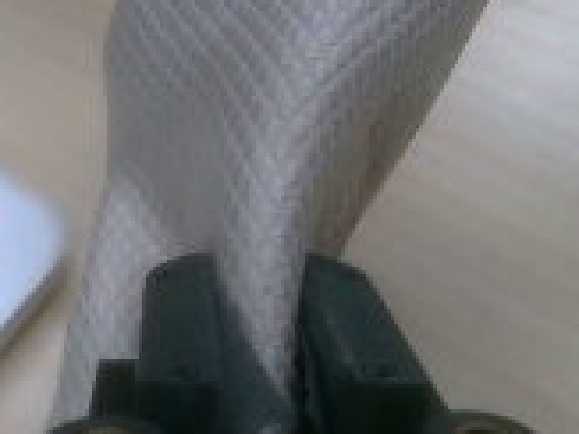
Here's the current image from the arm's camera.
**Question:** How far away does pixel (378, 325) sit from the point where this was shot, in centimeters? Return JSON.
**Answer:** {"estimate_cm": 8.7}

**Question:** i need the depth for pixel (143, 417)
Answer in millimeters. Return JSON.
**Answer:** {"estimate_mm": 73}

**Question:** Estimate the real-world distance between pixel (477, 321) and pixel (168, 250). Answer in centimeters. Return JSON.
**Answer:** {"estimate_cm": 10.5}

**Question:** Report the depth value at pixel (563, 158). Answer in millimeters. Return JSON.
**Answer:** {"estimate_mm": 229}

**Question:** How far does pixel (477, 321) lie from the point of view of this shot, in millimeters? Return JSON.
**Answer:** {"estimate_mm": 195}

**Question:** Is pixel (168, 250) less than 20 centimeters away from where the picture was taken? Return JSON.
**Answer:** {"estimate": true}

